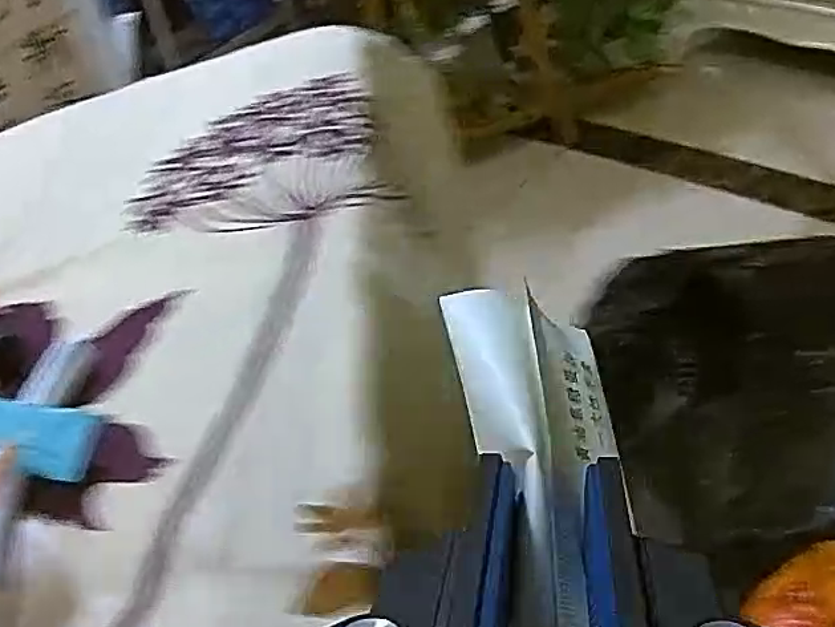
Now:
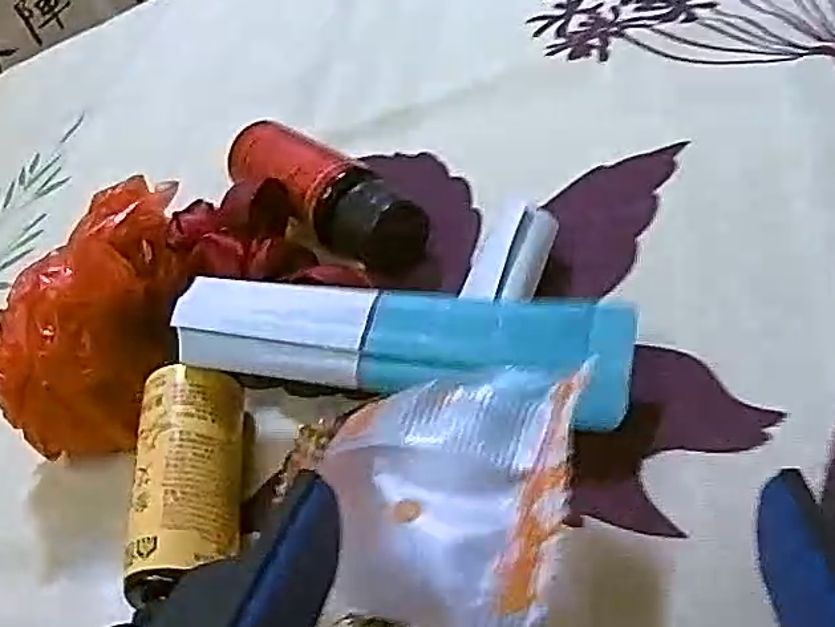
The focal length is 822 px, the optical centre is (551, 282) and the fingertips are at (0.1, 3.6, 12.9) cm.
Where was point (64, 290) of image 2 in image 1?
out of view
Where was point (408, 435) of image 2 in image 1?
out of view
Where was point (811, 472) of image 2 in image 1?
[168, 496]
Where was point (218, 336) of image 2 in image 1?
out of view
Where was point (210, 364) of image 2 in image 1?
out of view
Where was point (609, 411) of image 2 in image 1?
[56, 466]
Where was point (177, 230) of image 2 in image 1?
out of view
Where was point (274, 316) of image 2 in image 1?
out of view
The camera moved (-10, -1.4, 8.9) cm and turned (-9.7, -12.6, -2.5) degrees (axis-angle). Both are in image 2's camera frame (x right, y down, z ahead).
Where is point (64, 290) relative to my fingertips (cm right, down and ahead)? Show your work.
In image 1: out of view, so can't triangulate
Depth by eye ~ 16.3 cm
Right of the camera ~ -11.1 cm
Down from the camera ~ 0.2 cm
From the fingertips = (right, down, depth) - fingertips = (-11.1, 0.2, 16.3) - (0.1, 3.6, 12.9) = (-11.2, -3.4, 3.4) cm
If I closed now, would that point be between the fingertips? no
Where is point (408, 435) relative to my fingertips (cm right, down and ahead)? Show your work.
In image 1: out of view, so can't triangulate
Depth by eye ~ 12.4 cm
Right of the camera = (x - centre x) * depth / focal length = (408 - 551) * 12.4 / 822 = -2.2 cm
Down from the camera = (y - centre y) * depth / focal length = (435 - 282) * 12.4 / 822 = 2.3 cm
From the fingertips = (right, down, depth) - fingertips = (-2.2, 2.3, 12.4) - (0.1, 3.6, 12.9) = (-2.3, -1.3, -0.5) cm
If I closed now, would that point be between the fingertips? maybe
